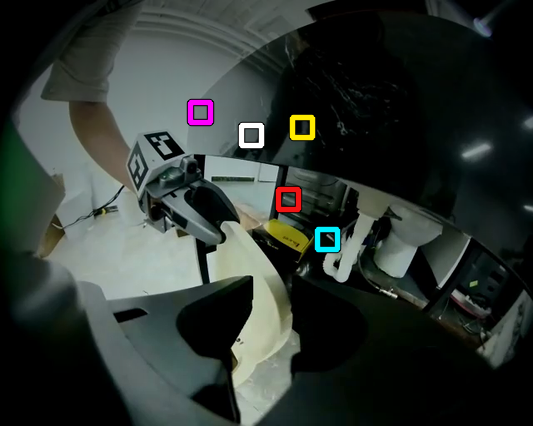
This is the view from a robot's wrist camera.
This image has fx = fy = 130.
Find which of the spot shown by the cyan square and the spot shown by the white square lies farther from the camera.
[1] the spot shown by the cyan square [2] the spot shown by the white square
1

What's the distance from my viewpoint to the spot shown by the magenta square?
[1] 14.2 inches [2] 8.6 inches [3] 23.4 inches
2

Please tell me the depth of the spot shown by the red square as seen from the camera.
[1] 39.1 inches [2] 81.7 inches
1

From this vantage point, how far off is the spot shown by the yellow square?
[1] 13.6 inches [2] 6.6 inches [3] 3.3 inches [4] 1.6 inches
3

